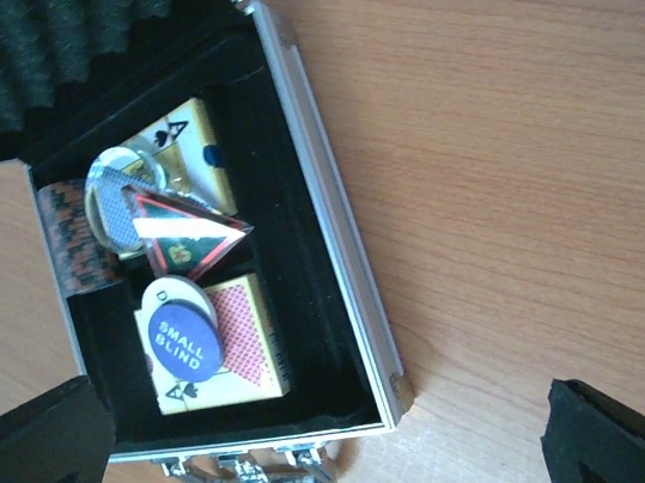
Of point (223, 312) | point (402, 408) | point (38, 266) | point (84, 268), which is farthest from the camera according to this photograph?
point (38, 266)

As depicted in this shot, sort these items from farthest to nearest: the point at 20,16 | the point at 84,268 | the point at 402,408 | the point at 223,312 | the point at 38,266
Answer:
1. the point at 38,266
2. the point at 84,268
3. the point at 223,312
4. the point at 402,408
5. the point at 20,16

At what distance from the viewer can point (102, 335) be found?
0.309 meters

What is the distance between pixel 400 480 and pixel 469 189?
0.497 feet

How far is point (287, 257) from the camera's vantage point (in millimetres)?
244

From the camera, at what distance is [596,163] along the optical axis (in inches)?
7.38

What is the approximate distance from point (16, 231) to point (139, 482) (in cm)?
22.3

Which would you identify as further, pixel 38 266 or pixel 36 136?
pixel 38 266

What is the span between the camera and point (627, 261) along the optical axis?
18.6 cm

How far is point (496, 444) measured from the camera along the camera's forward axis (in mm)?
217

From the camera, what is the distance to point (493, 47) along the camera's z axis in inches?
7.88

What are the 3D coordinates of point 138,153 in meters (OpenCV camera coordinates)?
(-0.105, -0.050, 0.265)

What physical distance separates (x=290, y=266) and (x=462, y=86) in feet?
0.392

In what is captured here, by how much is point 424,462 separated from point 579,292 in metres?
0.112

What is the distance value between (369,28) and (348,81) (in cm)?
2.7

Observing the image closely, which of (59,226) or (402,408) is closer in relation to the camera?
(402,408)

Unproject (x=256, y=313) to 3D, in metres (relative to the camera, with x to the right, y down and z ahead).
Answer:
(-0.034, 0.037, 0.241)

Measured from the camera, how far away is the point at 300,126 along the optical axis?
0.214 metres

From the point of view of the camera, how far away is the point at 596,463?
0.250ft

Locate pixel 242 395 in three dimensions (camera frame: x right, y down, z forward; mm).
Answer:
(-43, 82, 251)

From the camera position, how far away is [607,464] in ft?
0.240

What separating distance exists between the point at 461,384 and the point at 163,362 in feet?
0.527
